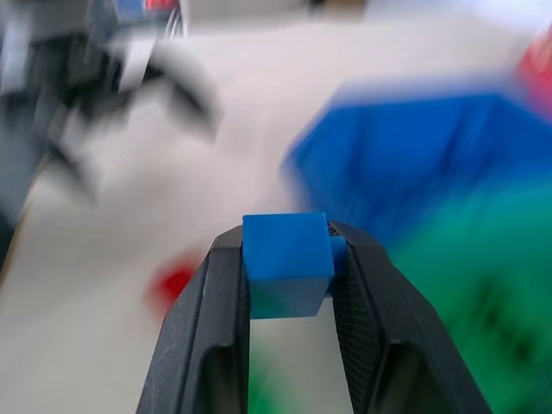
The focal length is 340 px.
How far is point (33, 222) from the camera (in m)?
0.250
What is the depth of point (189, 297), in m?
0.065
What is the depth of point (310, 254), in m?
0.076
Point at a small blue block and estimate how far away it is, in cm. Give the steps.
Position in the image: (288, 261)
Opposite edges: (244, 267), (334, 264)
Apparent span = √((334 − 244)² + (267 − 264)²) = 90 px
Physical span ≈ 2.0 cm
Distance from the camera = focal length × physical span / apparent span = 340 × 2.0 / 90 = 7.6 cm
